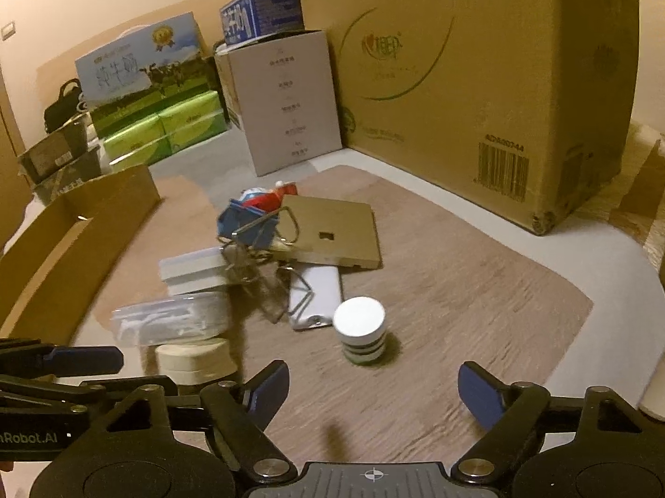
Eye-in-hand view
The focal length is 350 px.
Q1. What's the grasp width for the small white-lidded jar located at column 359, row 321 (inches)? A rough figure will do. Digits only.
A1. 1

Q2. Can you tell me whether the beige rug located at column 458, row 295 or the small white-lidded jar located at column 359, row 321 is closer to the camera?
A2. small white-lidded jar

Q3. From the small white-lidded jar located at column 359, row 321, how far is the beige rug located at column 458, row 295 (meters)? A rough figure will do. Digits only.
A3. 0.09

